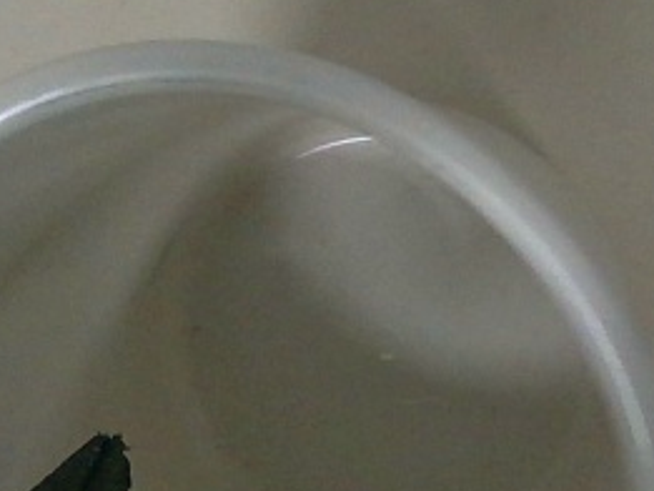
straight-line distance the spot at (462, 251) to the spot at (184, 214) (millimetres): 49
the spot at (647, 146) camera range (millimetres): 164
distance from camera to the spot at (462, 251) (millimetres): 171
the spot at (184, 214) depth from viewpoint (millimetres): 177
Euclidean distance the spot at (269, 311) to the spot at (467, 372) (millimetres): 38
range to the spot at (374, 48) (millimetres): 177
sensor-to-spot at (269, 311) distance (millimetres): 184
